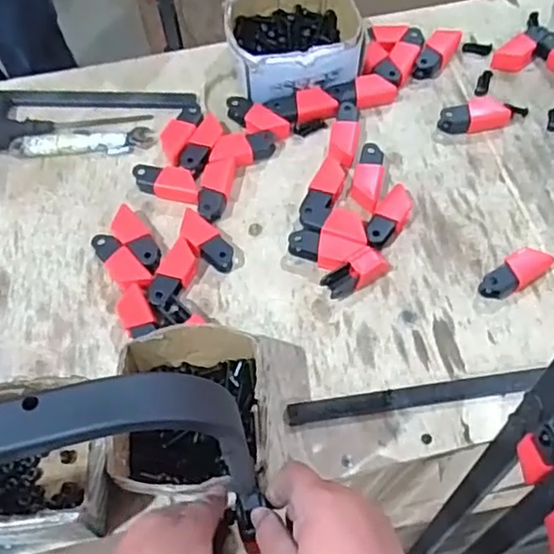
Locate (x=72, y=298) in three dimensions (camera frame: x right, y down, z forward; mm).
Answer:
(-236, 24, 733)

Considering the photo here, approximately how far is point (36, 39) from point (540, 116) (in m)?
1.058

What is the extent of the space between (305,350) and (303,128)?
0.314 m

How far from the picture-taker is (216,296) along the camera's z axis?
73.6cm

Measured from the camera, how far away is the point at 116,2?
2.358 metres

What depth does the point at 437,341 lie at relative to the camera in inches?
27.84

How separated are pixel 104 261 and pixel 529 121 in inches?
23.23

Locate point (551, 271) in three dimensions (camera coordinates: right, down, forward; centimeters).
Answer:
(32.4, -0.7, 75.7)

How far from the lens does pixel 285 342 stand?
2.312 ft

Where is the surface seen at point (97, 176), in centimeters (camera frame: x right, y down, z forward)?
(-23.0, -12.8, 81.9)

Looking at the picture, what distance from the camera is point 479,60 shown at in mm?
947

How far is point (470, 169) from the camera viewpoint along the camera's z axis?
83.4cm

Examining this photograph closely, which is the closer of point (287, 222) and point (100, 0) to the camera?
point (287, 222)

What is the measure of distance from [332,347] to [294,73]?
365 millimetres

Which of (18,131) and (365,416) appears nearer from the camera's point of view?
(365,416)

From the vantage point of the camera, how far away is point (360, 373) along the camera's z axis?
2.250 feet

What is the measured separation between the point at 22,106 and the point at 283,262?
42.5 centimetres

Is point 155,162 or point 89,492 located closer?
point 89,492

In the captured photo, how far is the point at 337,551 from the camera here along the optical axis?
1.335ft

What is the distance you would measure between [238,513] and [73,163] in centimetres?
52.5

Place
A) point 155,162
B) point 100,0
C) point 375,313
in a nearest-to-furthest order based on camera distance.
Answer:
point 375,313, point 155,162, point 100,0

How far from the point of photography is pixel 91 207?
797 millimetres

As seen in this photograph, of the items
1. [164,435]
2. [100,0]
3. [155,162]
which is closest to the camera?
[164,435]
